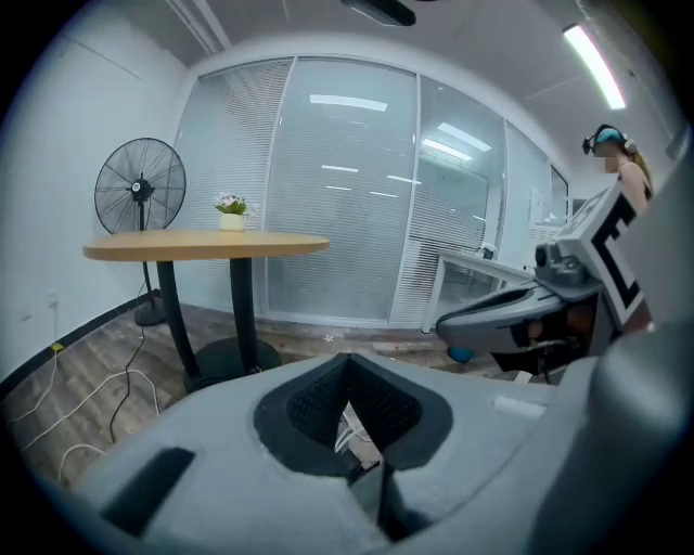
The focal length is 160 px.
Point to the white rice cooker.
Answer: I can't answer that: there isn't a white rice cooker in the photo.
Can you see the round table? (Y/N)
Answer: Y
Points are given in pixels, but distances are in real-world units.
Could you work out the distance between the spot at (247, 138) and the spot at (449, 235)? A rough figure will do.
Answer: 1.9 m
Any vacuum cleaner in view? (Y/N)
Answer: N
